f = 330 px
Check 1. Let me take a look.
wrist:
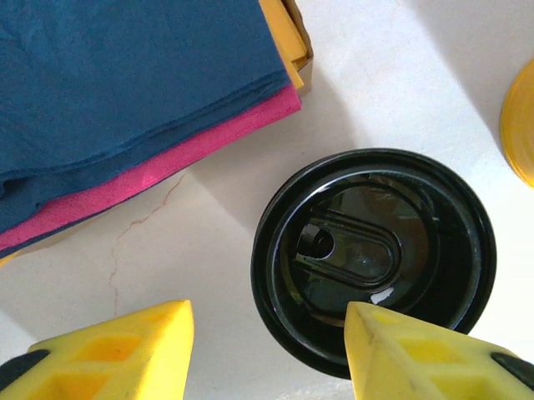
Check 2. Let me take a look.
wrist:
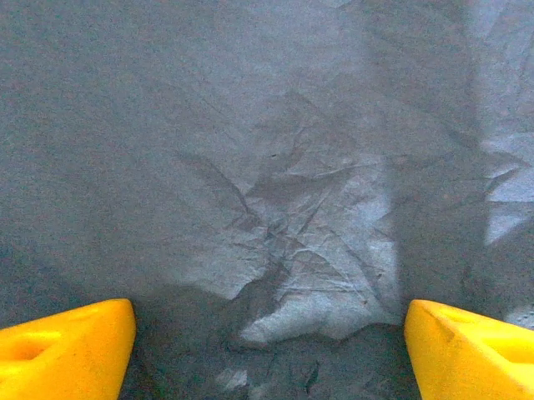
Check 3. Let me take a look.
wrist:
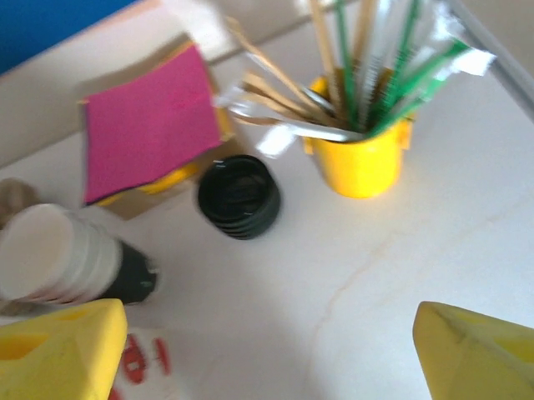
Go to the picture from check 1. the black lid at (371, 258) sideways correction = Right: 4.2 centimeters.
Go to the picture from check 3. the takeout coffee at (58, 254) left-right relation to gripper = Left.
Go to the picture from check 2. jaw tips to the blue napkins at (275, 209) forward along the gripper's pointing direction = 1.4 centimeters.
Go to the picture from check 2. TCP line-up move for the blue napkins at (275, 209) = Right: 0.1 centimeters, then up: 2.7 centimeters.
